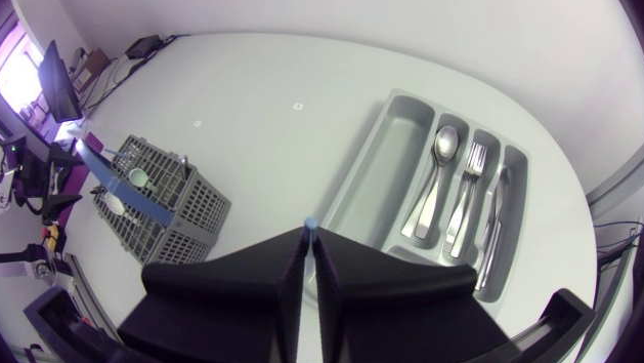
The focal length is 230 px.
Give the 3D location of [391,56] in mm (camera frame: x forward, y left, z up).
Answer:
(490, -172, 299)

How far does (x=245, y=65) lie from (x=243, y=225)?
1.395ft

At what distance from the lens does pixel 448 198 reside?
0.308 meters

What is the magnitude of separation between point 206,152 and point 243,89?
17.7 centimetres

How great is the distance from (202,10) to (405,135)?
2.650 feet

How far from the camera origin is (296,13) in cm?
51.9

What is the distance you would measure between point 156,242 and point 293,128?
0.302 m

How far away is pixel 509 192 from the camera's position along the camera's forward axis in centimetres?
30.6

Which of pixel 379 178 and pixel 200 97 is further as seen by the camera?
pixel 200 97

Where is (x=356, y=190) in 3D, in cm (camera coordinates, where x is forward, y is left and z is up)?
(34.7, -5.2, -1.3)

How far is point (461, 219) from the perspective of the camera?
309 mm

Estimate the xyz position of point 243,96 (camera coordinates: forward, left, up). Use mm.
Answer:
(477, 176, 189)

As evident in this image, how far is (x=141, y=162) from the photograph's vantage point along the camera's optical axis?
0.284 m

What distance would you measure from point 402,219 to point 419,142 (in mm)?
166

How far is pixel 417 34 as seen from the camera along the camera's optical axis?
440 millimetres

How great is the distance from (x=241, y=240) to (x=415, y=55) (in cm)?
57.0

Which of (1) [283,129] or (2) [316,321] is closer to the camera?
(2) [316,321]

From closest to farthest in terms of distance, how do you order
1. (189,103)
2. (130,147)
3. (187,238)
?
(187,238) → (130,147) → (189,103)

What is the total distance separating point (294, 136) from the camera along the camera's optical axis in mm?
412

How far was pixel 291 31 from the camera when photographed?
1.911 ft

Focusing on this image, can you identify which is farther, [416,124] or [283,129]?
[283,129]

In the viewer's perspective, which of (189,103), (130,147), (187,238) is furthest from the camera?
(189,103)

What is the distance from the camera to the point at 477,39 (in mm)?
366
